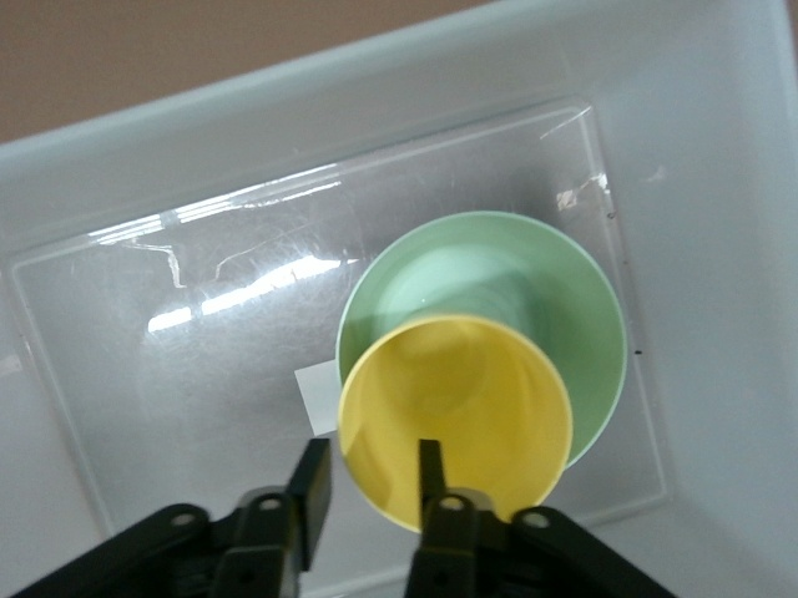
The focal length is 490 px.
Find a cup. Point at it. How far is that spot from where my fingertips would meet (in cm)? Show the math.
Where the fingertips would meet: at (372, 486), depth: about 16.4 cm
Cup: at (461, 380), depth: about 23.3 cm
Forward = object depth - fingertip depth = 23.3 - 16.4 = 6.9 cm
Right of the fingertips: about 3.9 cm
Down from the fingertips: about -2.6 cm
Straight-line distance = sqrt(forward^2 + right^2 + down^2) = sqrt(6.9^2 + 3.9^2 + (-2.6)^2) = 8.3 cm
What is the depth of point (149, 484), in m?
0.247
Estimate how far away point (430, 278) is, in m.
0.236
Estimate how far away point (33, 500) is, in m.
0.220
